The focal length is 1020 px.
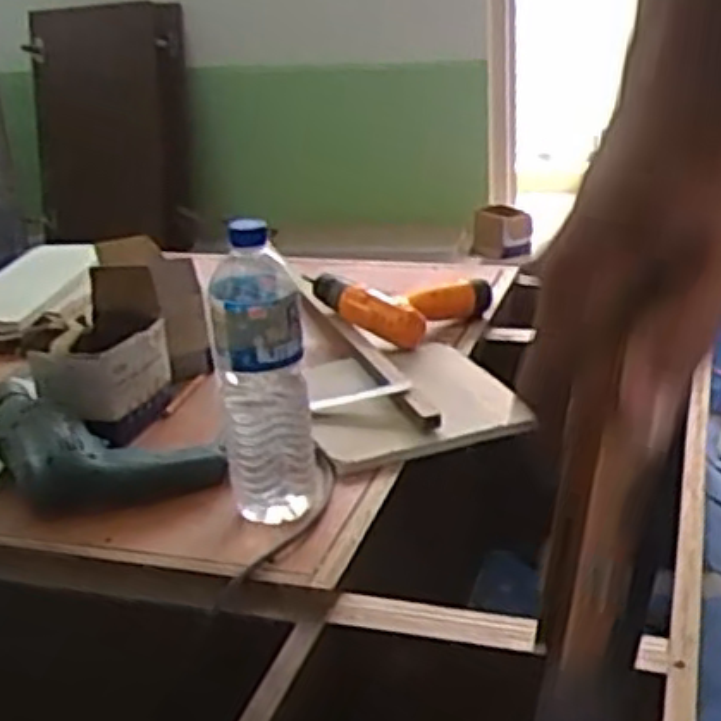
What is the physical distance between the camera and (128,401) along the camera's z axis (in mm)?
1060

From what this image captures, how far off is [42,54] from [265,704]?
7.466 ft

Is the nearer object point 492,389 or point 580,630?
point 580,630

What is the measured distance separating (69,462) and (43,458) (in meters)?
0.023

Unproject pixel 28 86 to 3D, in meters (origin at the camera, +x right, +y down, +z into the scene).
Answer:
(-0.806, -0.663, 2.532)

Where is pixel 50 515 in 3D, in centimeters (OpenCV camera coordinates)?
(-27.7, 13.9, 92.0)

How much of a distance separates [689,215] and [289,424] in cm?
57.1

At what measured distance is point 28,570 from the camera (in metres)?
0.869

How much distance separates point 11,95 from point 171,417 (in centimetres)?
156.5

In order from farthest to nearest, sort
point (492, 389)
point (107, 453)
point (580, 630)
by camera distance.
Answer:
point (492, 389) > point (107, 453) > point (580, 630)

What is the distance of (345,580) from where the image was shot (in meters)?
0.844

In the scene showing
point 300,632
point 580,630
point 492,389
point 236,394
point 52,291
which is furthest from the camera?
point 52,291

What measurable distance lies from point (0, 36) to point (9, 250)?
0.566 meters

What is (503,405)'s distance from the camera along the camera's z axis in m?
1.081

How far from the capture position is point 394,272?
153.5 cm

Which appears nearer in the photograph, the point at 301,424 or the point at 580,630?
the point at 580,630

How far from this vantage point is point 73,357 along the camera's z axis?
103.1cm

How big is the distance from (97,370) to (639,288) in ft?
2.564

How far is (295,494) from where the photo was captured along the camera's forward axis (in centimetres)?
90.4

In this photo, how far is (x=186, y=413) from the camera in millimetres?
1152

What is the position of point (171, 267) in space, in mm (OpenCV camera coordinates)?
(-213, -104, 1165)

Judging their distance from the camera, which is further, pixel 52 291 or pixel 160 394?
pixel 52 291

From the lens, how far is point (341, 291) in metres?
1.303
